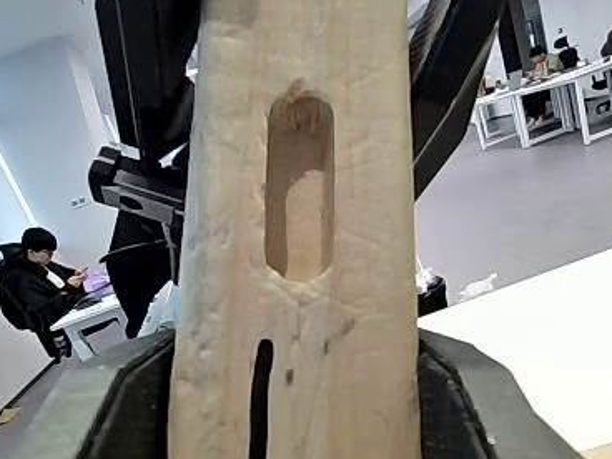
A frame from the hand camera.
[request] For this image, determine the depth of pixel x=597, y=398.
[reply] 0.467 meters
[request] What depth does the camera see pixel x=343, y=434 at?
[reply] 0.069 meters
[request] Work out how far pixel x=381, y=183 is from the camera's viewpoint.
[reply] 0.080 meters
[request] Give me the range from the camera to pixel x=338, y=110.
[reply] 0.084 meters
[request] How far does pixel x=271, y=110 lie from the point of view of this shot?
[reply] 0.084 meters
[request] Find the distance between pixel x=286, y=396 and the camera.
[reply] 0.070 meters
